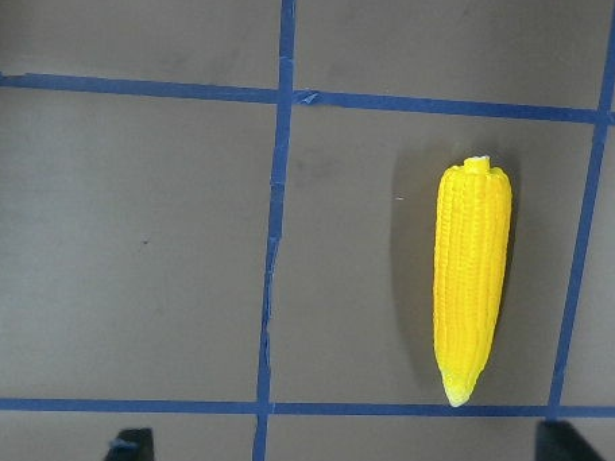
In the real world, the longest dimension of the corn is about 18.8 cm.
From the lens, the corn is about 42.6 cm away.
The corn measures 4.6 cm across.
